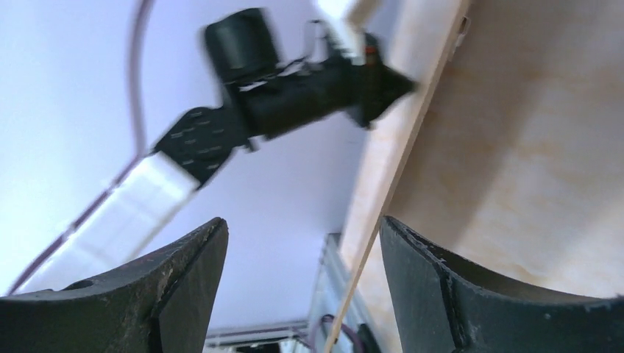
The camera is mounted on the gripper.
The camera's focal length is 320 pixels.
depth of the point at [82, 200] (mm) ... 517
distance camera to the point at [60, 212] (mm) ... 517
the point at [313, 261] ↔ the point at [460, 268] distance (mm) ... 653
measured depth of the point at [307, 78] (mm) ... 315
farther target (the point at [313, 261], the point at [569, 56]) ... point at [313, 261]
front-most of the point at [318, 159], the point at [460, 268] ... point at [460, 268]
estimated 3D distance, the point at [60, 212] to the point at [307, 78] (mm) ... 482
